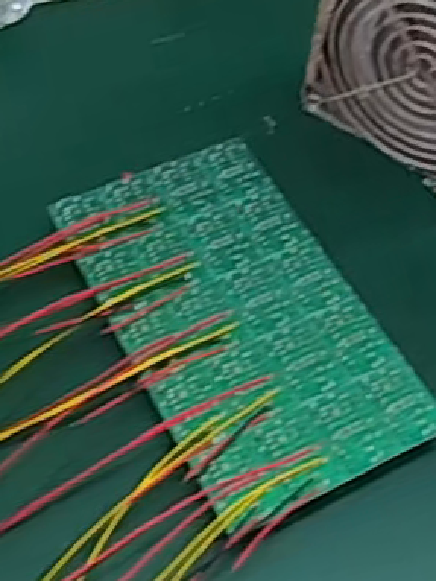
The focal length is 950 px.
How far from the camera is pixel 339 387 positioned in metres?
0.40

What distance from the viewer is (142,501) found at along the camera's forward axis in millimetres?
363

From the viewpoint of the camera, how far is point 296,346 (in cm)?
40.5

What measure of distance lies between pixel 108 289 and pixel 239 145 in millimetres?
106

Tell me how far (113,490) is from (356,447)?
0.10m

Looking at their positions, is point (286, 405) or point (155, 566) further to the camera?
point (286, 405)

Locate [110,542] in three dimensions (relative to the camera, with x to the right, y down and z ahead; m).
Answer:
(-0.040, 0.092, 0.356)

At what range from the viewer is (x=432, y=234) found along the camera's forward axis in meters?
0.44

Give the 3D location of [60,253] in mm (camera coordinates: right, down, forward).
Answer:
(-71, -17, 423)

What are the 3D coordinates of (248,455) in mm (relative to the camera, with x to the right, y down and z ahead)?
(12, 64, 374)

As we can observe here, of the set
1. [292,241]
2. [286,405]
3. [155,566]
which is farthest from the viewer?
[292,241]

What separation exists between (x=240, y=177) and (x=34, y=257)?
0.350 feet

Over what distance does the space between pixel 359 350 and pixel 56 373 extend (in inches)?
5.01

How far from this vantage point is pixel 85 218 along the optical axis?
1.426ft

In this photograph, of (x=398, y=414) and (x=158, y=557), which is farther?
(x=398, y=414)

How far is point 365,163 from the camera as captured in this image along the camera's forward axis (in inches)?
18.98

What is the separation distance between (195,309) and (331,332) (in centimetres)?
6.0

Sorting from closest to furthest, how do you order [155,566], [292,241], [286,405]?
[155,566] < [286,405] < [292,241]

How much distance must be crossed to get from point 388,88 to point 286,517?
218 millimetres

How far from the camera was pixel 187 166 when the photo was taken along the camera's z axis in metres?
0.46

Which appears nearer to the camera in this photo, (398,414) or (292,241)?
(398,414)

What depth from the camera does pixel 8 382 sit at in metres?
0.39

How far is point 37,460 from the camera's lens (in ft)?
1.23
